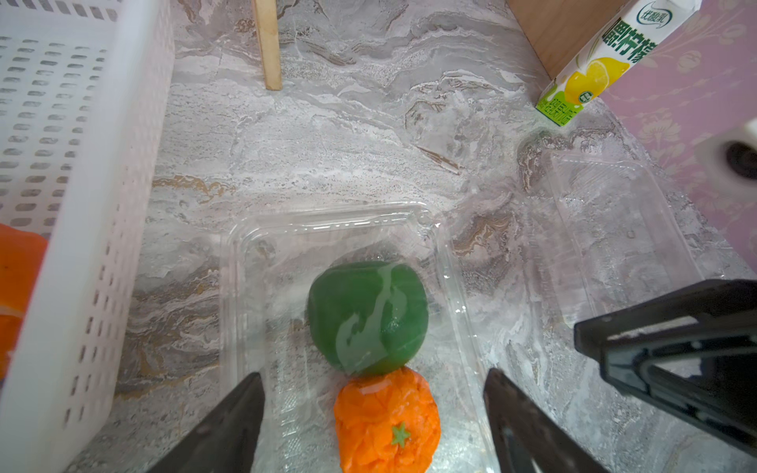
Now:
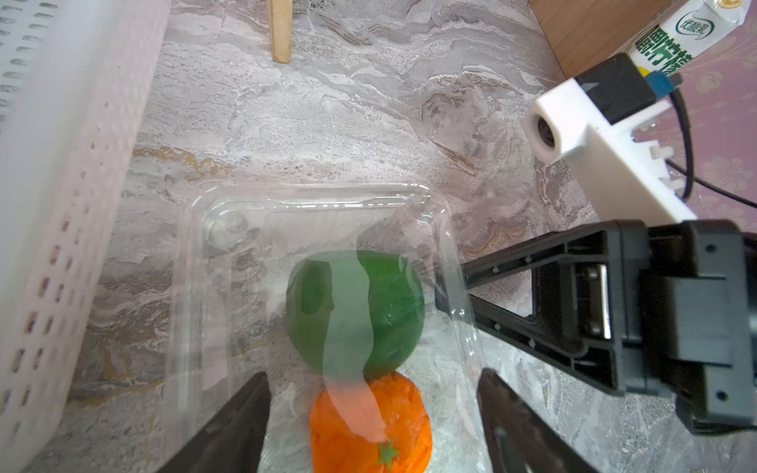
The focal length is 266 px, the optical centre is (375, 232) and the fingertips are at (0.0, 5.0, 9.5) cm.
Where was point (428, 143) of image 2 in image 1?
[413, 148]
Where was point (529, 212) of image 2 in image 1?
[513, 203]
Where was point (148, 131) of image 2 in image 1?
[163, 164]
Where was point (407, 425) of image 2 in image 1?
[416, 410]
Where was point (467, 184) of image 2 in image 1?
[451, 183]
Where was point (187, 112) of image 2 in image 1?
[195, 144]
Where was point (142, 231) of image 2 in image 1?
[164, 250]
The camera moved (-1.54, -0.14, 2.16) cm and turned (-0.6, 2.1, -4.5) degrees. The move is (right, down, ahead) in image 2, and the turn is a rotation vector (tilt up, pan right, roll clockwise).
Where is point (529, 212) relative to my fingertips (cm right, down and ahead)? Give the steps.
In image 1: (513, 203)
Lens distortion: small
Without the rotation = (513, 203) rotated by (0.6, -2.1, 4.5) degrees = (503, 211)
Disparity in x = 503 − 529 = -26 px
Pixels from centre = 503 − 375 = 128 px
Depth = (focal length × move right − pixels from centre × move ahead) ÷ disparity = (266 × (-1.54) − 128 × 2.16) ÷ (-26) = (-409.64 − 276.48) ÷ (-26) = -686.12 ÷ (-26) = 26.4 cm
Right of the camera = (x − centre x) × depth ÷ focal length = (529 − 375) × 26.4 ÷ 266 = 15.3 cm
Down from the camera = (y − centre y) × depth ÷ focal length = (212 − 232) × 26.4 ÷ 266 = -2.0 cm
Offset = (right, down, depth) − fingertips = (15.3, -2.0, 26.4) − (0.0, 5.0, 9.5) = (15.3, -7.0, 16.9) cm
Between the fingers? no
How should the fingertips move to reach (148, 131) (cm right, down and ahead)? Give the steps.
In image 1: (163, 164)
Lens distortion: small, but non-square pixels can throw off triangulation
Depth by eye ≈ 17.6 cm
Right of the camera ≈ -15.1 cm
Down from the camera ≈ -6.3 cm
Offset = (right, down, depth) − fingertips = (-15.1, -6.3, 17.6) − (0.0, 5.0, 9.5) = (-15.1, -11.3, 8.1) cm
Between the fingers? no
